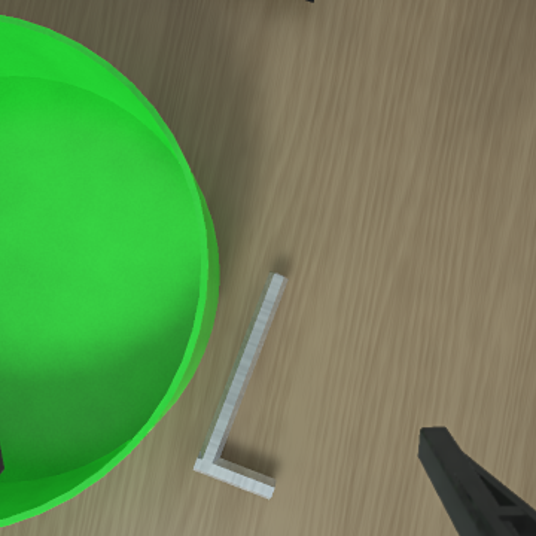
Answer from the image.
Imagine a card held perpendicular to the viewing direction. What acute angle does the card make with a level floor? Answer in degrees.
~5 degrees

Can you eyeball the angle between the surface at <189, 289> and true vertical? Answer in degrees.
~90 degrees

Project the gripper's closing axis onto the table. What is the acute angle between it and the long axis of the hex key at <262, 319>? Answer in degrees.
~68 degrees

